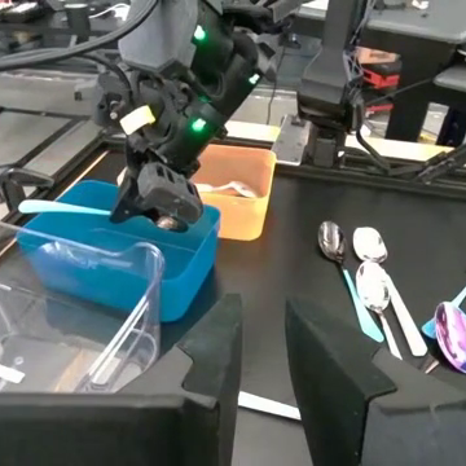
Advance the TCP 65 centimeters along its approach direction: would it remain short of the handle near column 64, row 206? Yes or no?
No
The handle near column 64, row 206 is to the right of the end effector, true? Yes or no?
No
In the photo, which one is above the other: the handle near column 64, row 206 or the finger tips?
The handle near column 64, row 206
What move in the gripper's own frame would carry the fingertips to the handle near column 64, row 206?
Left: 19.0 centimeters, down: 7.2 centimeters, forward: 35.6 centimeters
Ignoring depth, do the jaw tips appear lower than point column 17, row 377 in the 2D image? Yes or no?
No
